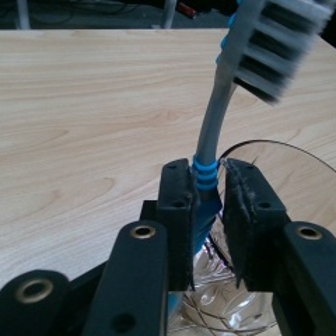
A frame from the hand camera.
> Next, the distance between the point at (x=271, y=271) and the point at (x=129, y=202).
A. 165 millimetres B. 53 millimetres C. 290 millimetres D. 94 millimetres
A. 165 millimetres
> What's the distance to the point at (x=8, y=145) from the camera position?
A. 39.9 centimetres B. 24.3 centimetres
B. 24.3 centimetres
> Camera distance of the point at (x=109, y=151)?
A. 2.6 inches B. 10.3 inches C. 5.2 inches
B. 10.3 inches
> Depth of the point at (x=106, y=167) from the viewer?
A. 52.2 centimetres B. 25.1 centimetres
B. 25.1 centimetres
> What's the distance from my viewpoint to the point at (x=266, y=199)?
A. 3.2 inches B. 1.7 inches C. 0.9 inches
A. 3.2 inches
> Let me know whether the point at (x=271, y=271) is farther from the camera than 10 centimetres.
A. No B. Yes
A. No
